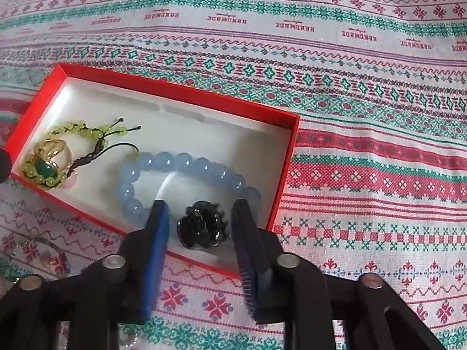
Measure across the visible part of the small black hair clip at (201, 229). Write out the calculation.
Physical size ~ 2.3 cm
Edge pixels: (201, 200), (201, 249)
Size in pixels = 249 - 200 = 49 px
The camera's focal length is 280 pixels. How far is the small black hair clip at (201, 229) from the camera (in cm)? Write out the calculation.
Depth = focal length * physical size / size in pixels = 280 * 2.3 / 49 = 13.1 cm
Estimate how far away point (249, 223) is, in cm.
9.9
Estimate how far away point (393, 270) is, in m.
0.142
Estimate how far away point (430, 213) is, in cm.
15.6
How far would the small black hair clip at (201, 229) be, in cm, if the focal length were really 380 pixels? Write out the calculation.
Depth = focal length * physical size / size in pixels = 380 * 2.3 / 49 = 17.8 cm
